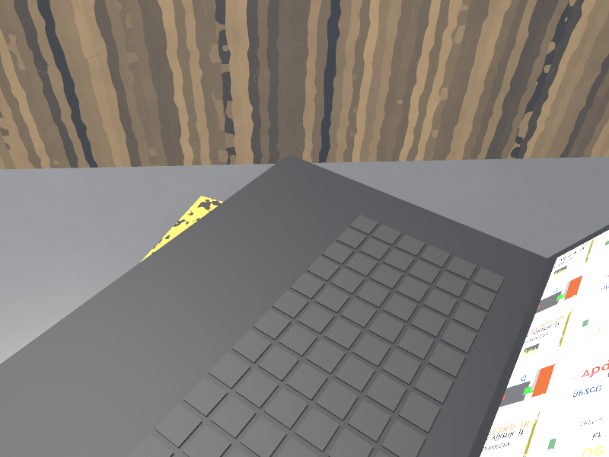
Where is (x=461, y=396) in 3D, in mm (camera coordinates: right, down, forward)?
(83, 89, 250)

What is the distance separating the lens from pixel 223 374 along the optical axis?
25.3cm

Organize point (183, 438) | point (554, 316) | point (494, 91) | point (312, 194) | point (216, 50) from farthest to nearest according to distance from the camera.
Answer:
point (494, 91) → point (216, 50) → point (312, 194) → point (554, 316) → point (183, 438)

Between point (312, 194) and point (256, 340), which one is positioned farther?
point (312, 194)

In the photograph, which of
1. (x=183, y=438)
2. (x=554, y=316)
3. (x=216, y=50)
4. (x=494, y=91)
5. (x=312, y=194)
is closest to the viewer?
(x=183, y=438)

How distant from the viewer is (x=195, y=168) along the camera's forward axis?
423mm

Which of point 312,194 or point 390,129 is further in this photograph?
point 390,129

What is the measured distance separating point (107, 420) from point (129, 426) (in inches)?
0.47

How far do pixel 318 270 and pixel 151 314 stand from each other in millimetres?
108

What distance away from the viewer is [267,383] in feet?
0.821

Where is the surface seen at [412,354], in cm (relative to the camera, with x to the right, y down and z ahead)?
(6.2, 7.2, 26.8)

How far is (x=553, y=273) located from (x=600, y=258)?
1.49 inches

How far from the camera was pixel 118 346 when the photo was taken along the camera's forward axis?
0.871 feet

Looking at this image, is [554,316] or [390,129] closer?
[554,316]

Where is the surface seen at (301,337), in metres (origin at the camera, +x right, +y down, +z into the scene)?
(-0.002, 0.063, 0.273)

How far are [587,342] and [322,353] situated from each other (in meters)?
0.131

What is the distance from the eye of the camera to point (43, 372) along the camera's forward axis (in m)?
0.251

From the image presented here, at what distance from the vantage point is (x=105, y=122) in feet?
1.561

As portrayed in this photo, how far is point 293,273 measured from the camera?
31.4 centimetres

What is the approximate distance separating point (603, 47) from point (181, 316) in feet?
1.581

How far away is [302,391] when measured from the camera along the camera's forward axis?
24.7 centimetres

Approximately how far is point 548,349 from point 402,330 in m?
0.078

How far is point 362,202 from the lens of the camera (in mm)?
374
